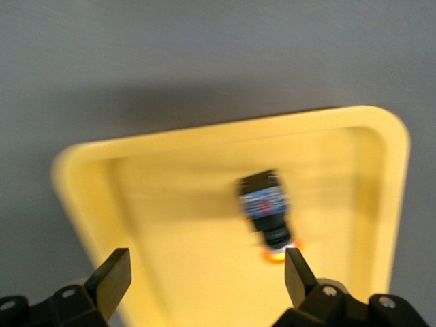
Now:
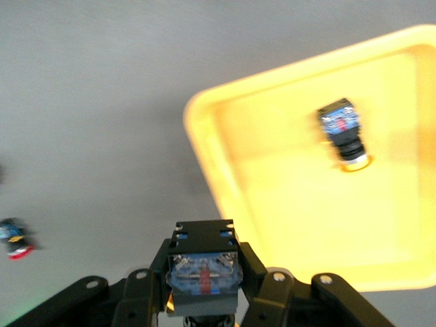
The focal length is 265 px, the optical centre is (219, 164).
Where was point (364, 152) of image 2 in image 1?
[291, 240]
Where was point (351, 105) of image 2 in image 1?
[278, 185]
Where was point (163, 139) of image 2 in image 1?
[36, 190]
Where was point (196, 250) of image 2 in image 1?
moved
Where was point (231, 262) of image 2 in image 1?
moved
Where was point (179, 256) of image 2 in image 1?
moved
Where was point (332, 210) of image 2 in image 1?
[251, 291]
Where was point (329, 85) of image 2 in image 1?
[255, 152]
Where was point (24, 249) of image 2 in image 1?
out of view
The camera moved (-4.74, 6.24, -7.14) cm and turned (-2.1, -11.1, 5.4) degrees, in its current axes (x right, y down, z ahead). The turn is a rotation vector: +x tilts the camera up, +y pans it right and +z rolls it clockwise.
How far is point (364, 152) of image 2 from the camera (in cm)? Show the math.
In image 1: (291, 240)
Lens distortion: small
Without the rotation = (291, 240) rotated by (2.1, 11.1, -5.4) degrees = (356, 225)
Shift in y = 225 − 152 = 73 px
Pixels from centre = 225 − 164 = 61 px
Depth = (focal length × move down − pixels from centre × move ahead) ÷ shift = (265 × 6.24 − 61 × (-7.14)) ÷ 73 = (1653.6 − (-435.54)) ÷ 73 = 2089.14 ÷ 73 = 28.6 cm
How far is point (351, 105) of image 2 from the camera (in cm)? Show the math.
In image 1: (278, 185)
Lens distortion: small
Without the rotation = (278, 185) rotated by (2.1, 11.1, -5.4) degrees = (336, 168)
Shift in y = 168 − 105 = 63 px
Pixels from centre = 168 − 164 = 4 px
Depth = (focal length × move down − pixels from centre × move ahead) ÷ shift = (265 × 6.24 − 4 × (-7.14)) ÷ 63 = (1653.6 − (-28.56)) ÷ 63 = 1682.16 ÷ 63 = 26.7 cm
